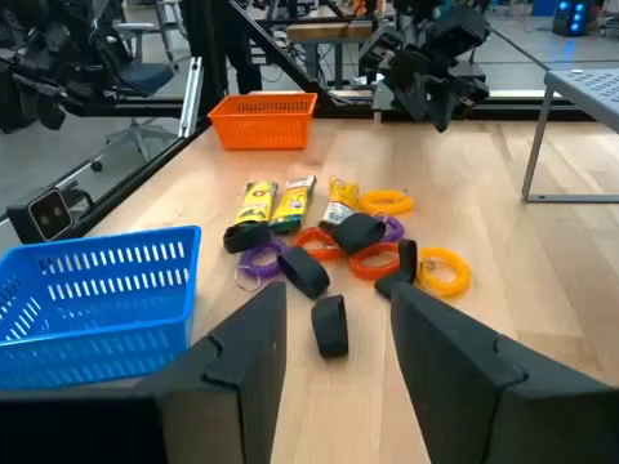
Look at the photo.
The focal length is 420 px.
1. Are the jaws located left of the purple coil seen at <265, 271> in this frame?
no
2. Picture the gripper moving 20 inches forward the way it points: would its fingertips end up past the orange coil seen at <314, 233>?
yes
